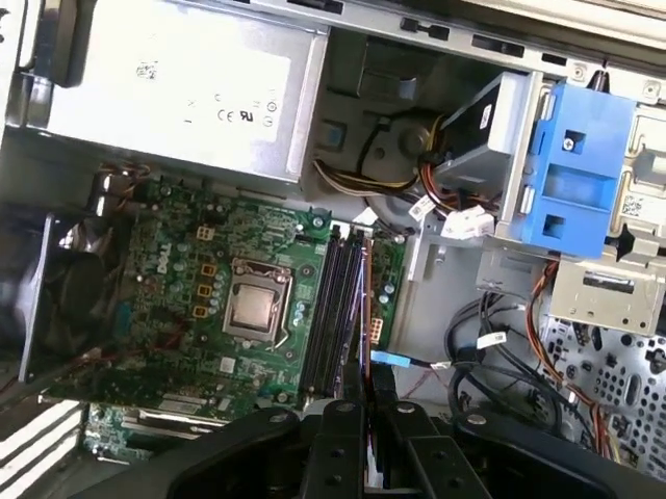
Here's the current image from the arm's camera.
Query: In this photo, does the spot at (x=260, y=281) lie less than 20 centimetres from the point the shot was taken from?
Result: no
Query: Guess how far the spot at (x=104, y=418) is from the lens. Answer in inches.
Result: That's 14.1 inches.
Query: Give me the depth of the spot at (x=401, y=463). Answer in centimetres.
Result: About 9.8 centimetres from the camera.
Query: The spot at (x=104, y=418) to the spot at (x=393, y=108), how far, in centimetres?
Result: approx 37.3 centimetres
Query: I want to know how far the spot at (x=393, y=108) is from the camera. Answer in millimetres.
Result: Close to 359 millimetres.
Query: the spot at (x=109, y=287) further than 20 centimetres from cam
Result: yes
